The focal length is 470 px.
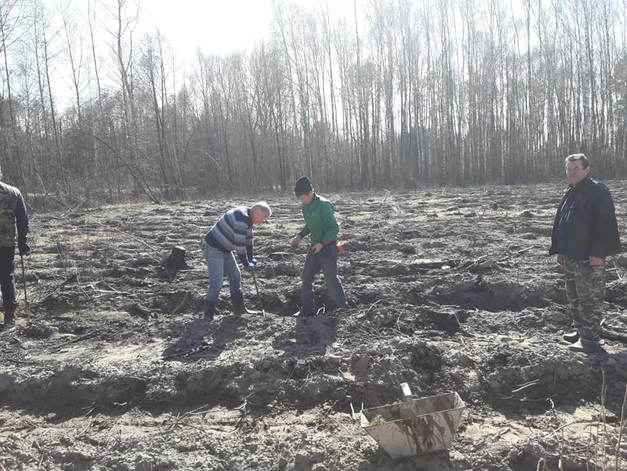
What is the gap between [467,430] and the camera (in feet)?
11.2

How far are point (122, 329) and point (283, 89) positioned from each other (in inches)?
1058

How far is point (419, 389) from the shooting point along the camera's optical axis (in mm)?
3937

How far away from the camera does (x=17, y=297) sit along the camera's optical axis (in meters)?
6.63

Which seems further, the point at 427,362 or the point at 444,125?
the point at 444,125

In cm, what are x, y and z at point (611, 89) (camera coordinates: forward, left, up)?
(2901, -1844, 902)

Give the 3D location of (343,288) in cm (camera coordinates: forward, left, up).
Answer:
(617, -39, -69)

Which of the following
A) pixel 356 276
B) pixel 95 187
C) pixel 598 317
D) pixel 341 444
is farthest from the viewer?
pixel 95 187

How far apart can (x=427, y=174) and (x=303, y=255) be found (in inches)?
898

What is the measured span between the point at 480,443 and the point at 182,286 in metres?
5.15

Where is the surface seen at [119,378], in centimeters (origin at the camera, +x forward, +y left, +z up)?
(419, 174, -127)

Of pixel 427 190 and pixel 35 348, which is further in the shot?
pixel 427 190

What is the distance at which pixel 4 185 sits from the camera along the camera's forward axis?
220 inches

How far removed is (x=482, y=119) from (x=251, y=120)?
15.3 m

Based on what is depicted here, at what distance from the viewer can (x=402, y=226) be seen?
11.6m

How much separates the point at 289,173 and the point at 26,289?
24.6 meters

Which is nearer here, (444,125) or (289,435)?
(289,435)

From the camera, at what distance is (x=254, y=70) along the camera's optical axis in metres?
30.7

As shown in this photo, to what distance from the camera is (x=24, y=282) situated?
607 centimetres

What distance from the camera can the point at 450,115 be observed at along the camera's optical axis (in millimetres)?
30298

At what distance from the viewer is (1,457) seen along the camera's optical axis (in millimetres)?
3265

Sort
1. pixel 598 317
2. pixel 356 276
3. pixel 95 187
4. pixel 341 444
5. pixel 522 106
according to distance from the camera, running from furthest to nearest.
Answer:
1. pixel 522 106
2. pixel 95 187
3. pixel 356 276
4. pixel 598 317
5. pixel 341 444

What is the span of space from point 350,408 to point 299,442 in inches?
24.6
